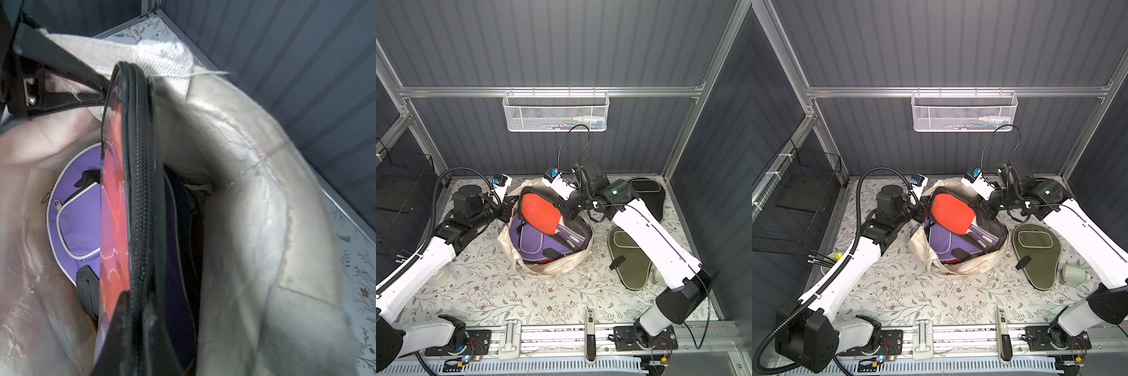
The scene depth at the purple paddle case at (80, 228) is 251 mm.
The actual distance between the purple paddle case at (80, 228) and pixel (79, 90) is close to 167 mm.
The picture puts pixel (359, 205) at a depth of 524 mm.
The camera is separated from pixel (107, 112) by 131 mm.
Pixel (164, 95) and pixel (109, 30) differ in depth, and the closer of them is pixel (164, 95).
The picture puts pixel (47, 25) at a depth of 121 mm.
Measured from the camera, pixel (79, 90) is 150 mm away.
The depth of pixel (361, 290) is 469 mm.
